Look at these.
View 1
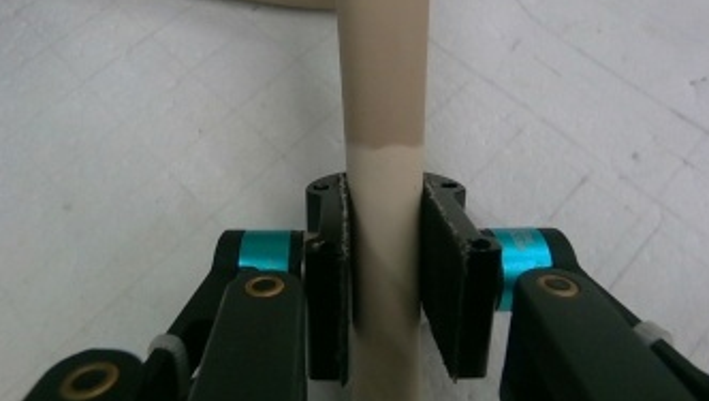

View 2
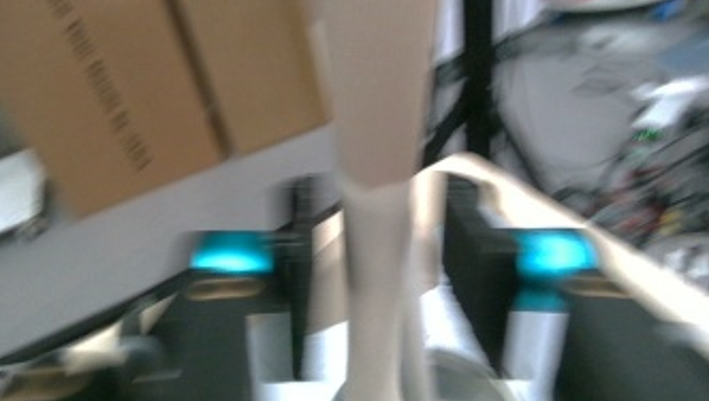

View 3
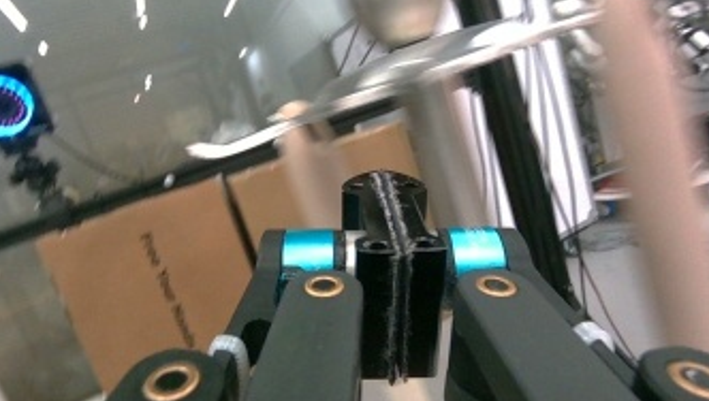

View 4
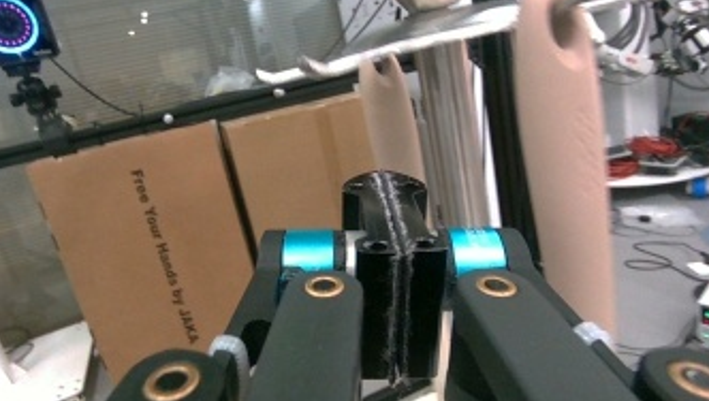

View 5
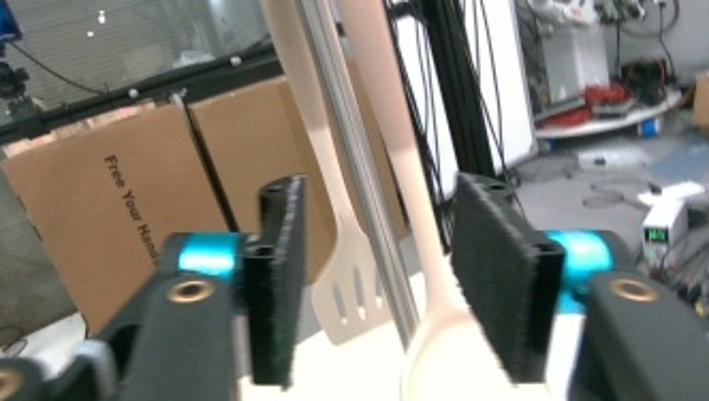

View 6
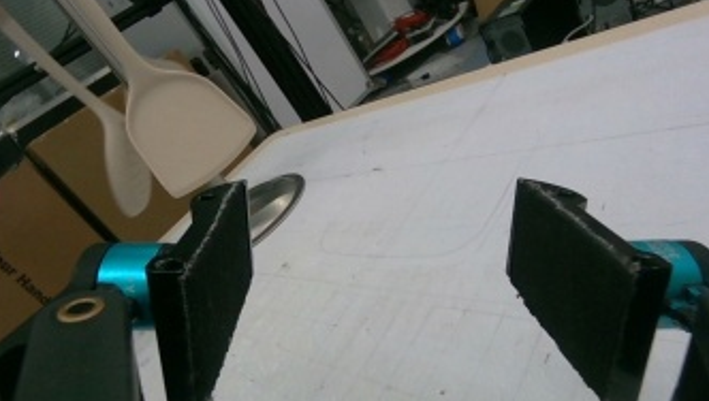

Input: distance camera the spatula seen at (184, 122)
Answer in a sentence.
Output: It's 0.395 m away.
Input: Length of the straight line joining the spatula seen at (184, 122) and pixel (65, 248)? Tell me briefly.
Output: roughly 1.678 m
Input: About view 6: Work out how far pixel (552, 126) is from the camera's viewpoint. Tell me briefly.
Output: Close to 0.311 m.
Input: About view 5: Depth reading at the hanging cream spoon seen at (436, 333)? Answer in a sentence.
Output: It's 0.270 m away.
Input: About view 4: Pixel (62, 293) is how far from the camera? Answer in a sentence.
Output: I'd say 2.288 m.
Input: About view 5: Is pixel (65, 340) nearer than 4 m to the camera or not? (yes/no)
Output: Yes
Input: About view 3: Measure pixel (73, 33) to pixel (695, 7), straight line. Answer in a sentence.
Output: They're about 3.233 m apart.
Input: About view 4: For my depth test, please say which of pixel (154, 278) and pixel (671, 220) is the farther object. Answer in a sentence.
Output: That's pixel (671, 220).
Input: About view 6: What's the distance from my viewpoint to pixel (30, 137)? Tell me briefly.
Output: 1.751 m from the camera.
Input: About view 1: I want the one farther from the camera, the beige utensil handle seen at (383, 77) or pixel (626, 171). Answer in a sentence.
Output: I think pixel (626, 171).
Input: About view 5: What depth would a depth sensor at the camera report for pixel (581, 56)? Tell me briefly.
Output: 2.787 m, roughly.
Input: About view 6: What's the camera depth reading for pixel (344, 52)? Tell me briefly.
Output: Estimated at 2.662 m.
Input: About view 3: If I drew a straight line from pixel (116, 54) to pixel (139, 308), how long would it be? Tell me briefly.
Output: 1.398 m or so.
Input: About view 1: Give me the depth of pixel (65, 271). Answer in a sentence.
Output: Pixel (65, 271) sits about 0.107 m away.
